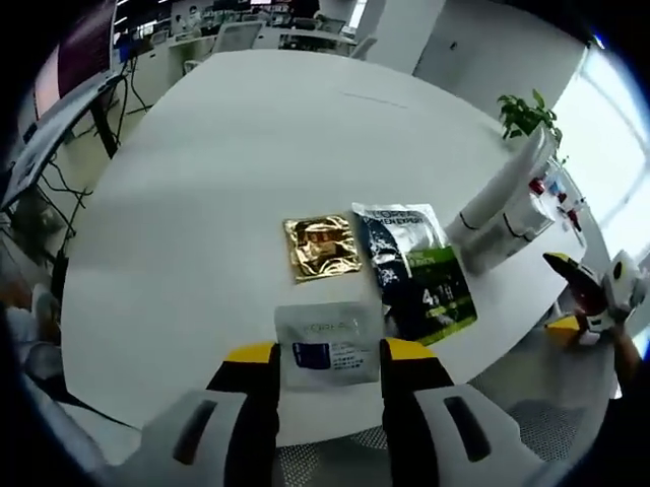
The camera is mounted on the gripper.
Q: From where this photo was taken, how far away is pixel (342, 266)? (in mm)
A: About 200 mm.
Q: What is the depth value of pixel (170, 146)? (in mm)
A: About 234 mm.
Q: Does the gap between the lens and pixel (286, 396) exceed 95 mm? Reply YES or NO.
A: YES.
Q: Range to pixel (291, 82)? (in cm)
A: About 41.0 cm.
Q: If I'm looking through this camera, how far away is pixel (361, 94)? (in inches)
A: About 17.3 in.
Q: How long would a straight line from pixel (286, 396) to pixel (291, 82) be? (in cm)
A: About 58.2 cm.
